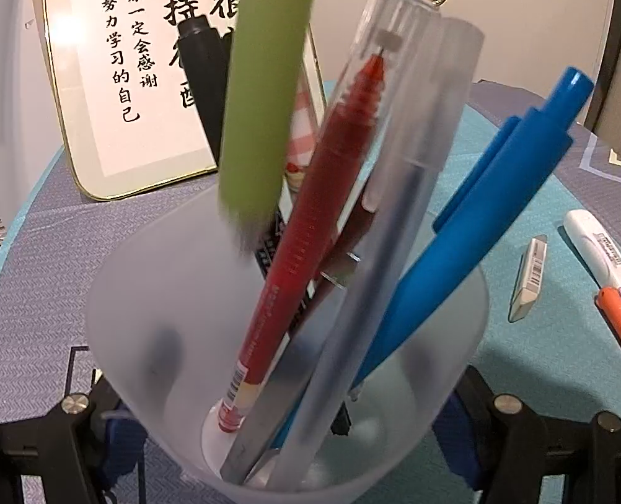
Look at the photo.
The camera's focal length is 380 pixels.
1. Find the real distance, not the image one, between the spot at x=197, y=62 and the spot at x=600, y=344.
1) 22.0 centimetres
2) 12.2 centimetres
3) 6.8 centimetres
1
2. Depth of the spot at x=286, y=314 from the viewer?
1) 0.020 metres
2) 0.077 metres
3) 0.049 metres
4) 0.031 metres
2
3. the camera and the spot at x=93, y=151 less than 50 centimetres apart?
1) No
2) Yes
2
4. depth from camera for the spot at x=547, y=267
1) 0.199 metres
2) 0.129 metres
1
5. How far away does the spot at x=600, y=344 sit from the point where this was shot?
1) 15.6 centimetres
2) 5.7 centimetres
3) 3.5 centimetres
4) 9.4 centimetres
1
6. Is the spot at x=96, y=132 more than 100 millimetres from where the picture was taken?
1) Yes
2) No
1
